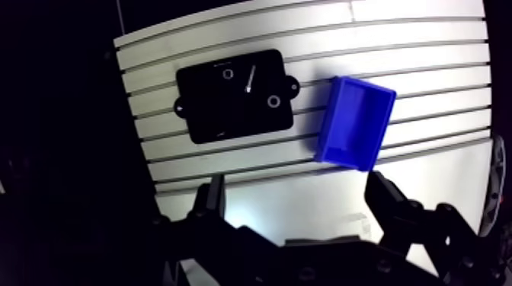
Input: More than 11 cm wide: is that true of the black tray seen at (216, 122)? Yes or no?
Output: Yes
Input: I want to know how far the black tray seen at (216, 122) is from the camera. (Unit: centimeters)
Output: 55.3 cm
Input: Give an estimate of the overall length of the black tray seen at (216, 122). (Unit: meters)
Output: 0.242 m
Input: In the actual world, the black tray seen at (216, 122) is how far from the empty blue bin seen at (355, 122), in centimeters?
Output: 26.9 cm
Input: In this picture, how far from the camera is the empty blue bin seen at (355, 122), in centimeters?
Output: 53.8 cm
